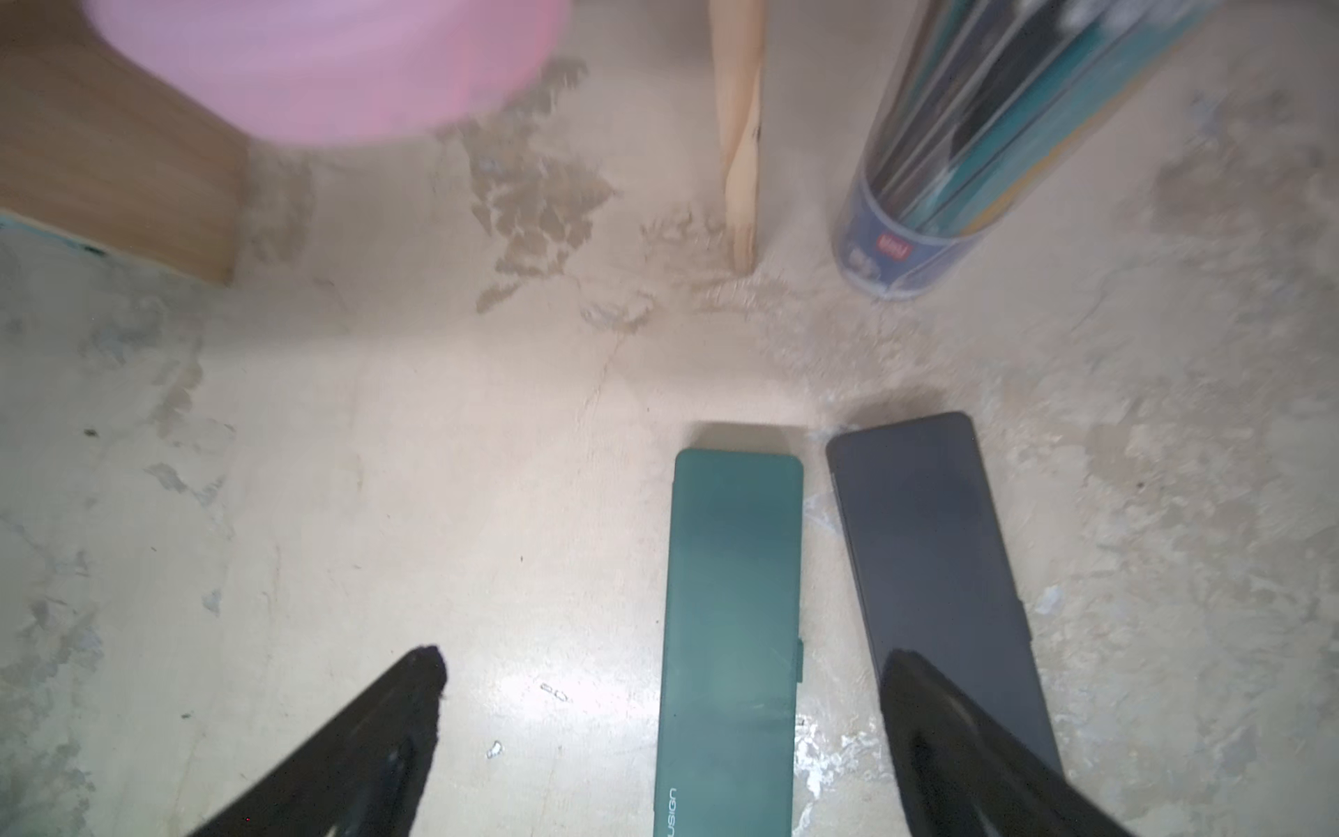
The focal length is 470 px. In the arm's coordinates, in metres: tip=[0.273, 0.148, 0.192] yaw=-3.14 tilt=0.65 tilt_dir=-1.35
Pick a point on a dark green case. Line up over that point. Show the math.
Dark green case: at (732, 597)
Where the gripper would land: (712, 569)
Gap right in the image ≈ 0.011 m
Gap up in the image ≈ -0.013 m
Image right, in the arm's axes = (cos(yaw), sin(yaw)) = (cos(-3.14), sin(-3.14)) = (-1.000, -0.002)
Image up, in the arm's axes = (-sin(yaw), cos(yaw)) = (0.002, -1.000)
Move = gap right × image right + gap up × image up = 0.011 × (-1.000, -0.002) + (-0.013) × (0.002, -1.000) = (-0.011, 0.013) m
New position = tip + move = (0.273, 0.148) + (-0.011, 0.013) = (0.262, 0.161) m
Distance to move = √((-0.011)² + 0.013²) = 0.017 m
Lined up before moving (within 0.02 m)? 0.017 < 0.02, so yes
